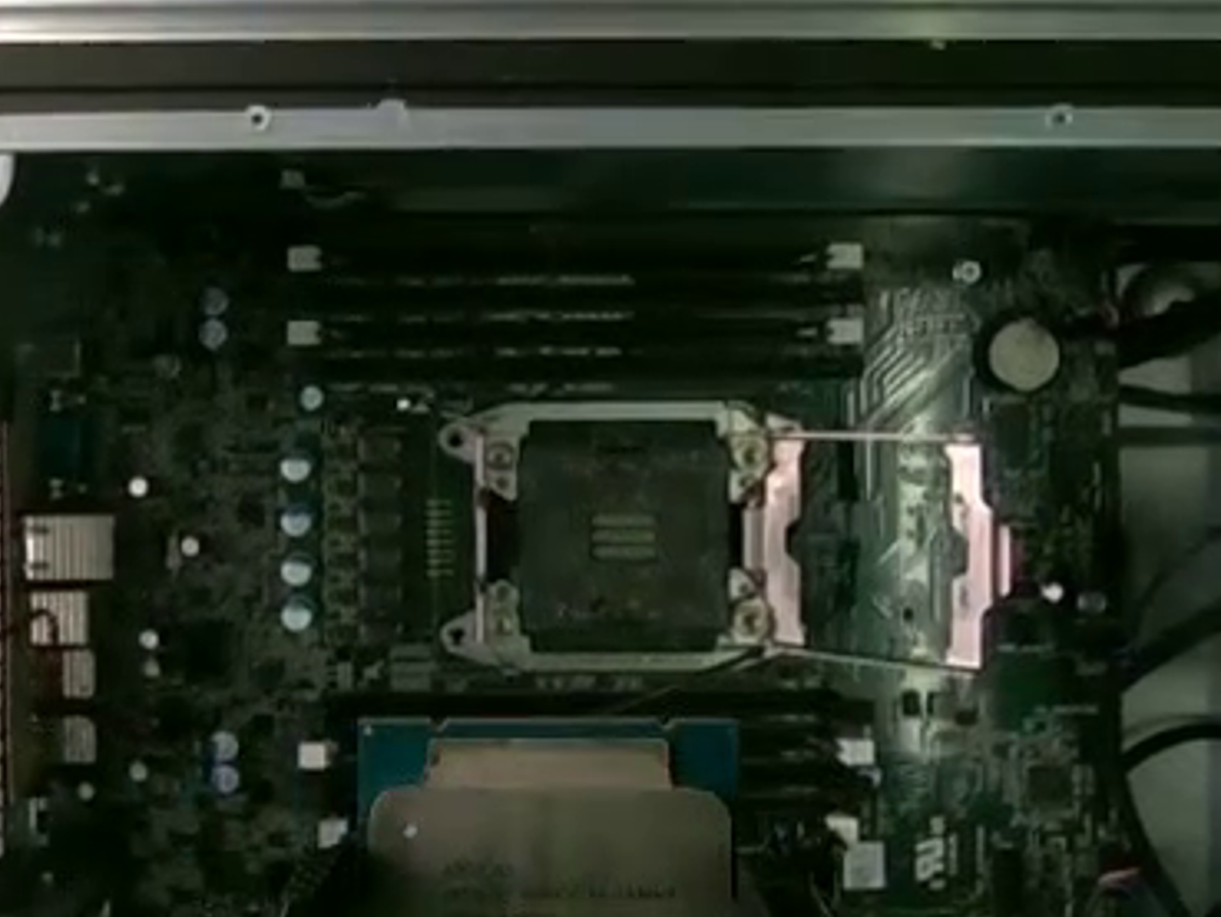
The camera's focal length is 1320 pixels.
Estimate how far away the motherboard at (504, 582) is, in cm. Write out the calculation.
Actual span ≈ 30.2 cm
Endpoints: (25, 546), (1107, 629)
Apparent span = √((1107 - 25)² + (629 - 546)²) = 1085 px
Depth = focal length × actual span / apparent span = 1320 × 30.2 / 1085 = 36.7 cm
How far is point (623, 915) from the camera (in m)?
0.152
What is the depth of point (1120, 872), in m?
0.365
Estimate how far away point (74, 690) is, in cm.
35.6
